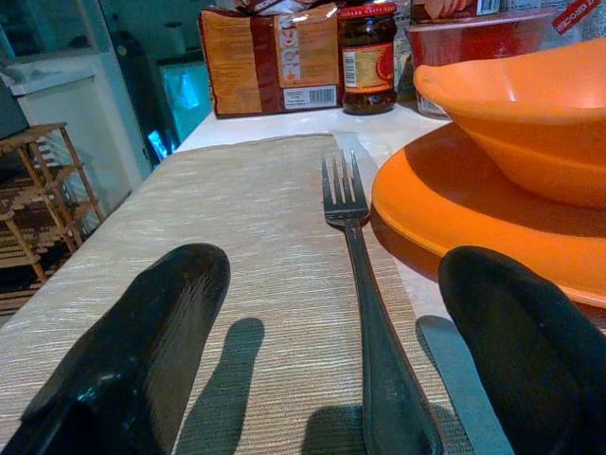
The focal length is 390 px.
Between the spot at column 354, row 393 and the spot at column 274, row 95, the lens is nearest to the spot at column 354, row 393.
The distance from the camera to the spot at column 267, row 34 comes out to 42.5 centimeters.
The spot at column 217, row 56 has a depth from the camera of 44.2 centimeters.
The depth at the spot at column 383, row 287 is 15.4 centimeters.
